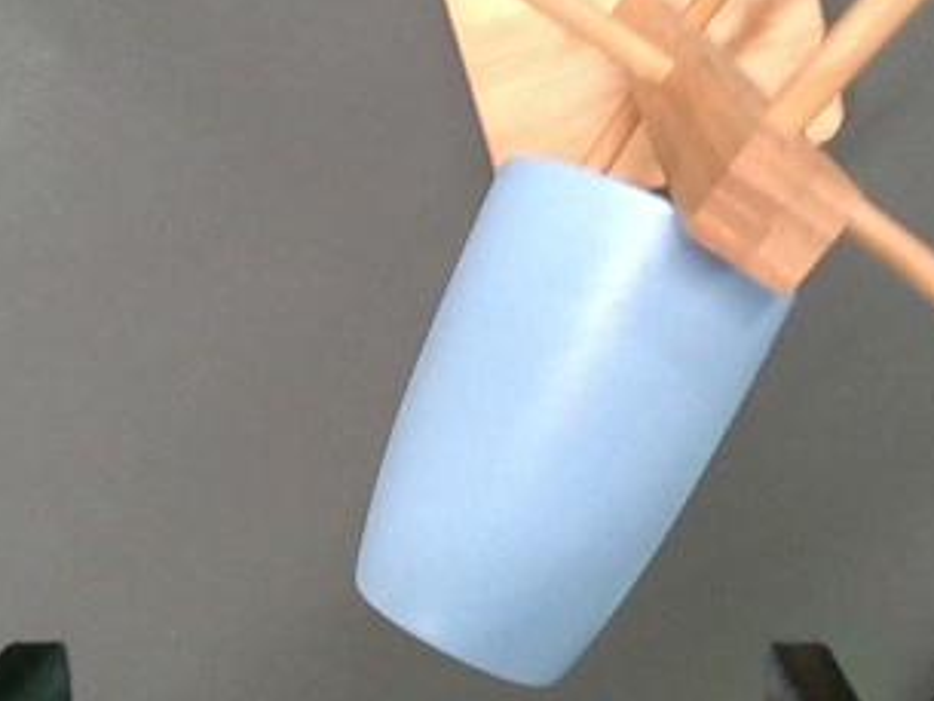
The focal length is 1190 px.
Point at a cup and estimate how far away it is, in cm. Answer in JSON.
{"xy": [592, 356], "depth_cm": 24.6}
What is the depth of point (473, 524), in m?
0.25
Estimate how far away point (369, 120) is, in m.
0.57
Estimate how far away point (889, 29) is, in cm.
22.0
